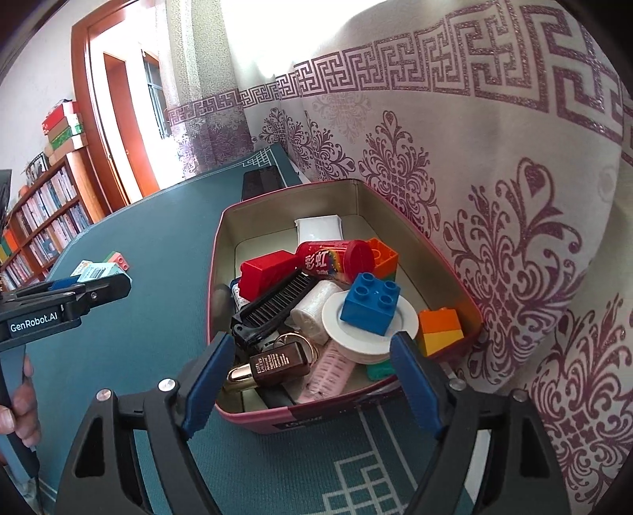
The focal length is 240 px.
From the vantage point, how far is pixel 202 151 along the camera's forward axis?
1.842 feet

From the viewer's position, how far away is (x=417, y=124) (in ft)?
0.48

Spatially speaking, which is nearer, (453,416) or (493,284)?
(453,416)

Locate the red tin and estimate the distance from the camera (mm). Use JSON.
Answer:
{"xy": [211, 277], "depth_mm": 190}

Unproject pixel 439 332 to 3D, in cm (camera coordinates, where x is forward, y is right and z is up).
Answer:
(15.3, 9.0, -4.4)

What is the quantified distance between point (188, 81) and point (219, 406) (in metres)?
0.67

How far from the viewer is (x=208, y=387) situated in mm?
78

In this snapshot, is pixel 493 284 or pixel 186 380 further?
pixel 493 284

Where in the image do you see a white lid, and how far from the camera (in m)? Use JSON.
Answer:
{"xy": [356, 341], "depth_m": 0.142}

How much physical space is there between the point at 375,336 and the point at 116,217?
74.1cm

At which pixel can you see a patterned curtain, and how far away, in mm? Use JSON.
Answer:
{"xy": [493, 199], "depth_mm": 92}

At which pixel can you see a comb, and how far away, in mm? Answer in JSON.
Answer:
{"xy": [273, 306], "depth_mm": 190}

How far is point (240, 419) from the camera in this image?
0.11 meters

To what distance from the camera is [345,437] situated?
5.46 inches

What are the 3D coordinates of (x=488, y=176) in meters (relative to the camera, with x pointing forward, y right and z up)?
(0.091, 0.087, 0.047)

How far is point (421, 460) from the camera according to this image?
11.2 cm

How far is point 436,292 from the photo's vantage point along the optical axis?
0.619ft

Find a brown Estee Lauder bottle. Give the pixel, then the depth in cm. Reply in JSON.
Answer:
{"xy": [273, 364], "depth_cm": 14.5}

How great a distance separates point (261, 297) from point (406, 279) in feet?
0.47

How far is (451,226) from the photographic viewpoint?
144 mm

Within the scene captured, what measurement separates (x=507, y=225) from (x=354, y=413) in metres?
0.15
